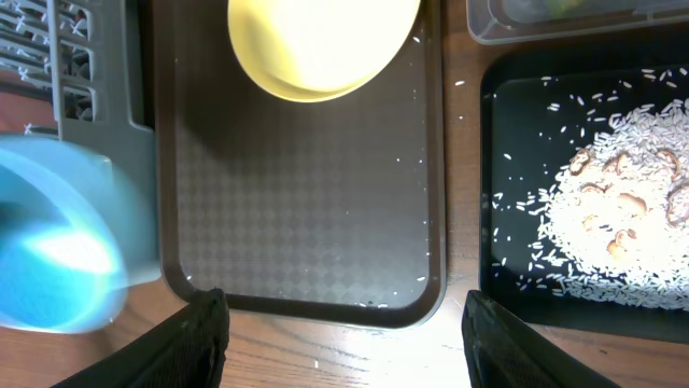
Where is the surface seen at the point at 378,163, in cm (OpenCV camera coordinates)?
(3.3, -2.6, 30.8)

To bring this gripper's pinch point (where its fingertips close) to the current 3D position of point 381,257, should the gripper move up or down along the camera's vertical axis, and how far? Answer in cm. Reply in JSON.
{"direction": "down", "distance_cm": 2.2}

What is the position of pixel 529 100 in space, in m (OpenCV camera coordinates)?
(0.144, -0.070, 0.266)

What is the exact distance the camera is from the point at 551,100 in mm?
261

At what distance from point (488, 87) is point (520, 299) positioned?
0.550ft

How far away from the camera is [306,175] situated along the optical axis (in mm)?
332

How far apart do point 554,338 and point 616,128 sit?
162mm

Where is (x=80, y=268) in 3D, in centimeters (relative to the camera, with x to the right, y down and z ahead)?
(-23.8, 7.0, 31.6)

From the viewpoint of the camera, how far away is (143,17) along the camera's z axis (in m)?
0.392

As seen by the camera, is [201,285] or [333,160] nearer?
[333,160]

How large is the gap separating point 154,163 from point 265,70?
169 mm

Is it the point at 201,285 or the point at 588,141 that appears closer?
the point at 588,141

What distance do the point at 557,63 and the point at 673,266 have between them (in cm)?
16.2

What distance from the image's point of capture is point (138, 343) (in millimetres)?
69

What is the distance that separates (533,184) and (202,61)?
34.0cm

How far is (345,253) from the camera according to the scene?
32.0 centimetres

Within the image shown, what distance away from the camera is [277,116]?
1.121 ft

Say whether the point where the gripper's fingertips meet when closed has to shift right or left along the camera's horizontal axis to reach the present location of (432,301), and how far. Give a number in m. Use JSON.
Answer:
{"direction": "right", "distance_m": 0.076}

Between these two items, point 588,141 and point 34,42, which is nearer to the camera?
point 588,141

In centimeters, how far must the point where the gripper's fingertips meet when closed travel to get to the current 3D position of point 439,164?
21.8

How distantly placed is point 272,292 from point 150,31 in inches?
12.67

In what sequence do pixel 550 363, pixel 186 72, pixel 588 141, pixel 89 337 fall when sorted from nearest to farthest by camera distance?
pixel 550 363
pixel 588 141
pixel 186 72
pixel 89 337

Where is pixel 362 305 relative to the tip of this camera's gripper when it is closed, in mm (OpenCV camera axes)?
(19, 67, 221)

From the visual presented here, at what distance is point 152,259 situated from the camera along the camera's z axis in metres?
0.383

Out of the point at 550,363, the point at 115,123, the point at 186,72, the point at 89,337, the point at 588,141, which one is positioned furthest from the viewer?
the point at 89,337

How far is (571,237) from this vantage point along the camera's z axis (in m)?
0.257

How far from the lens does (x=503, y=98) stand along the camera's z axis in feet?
0.892
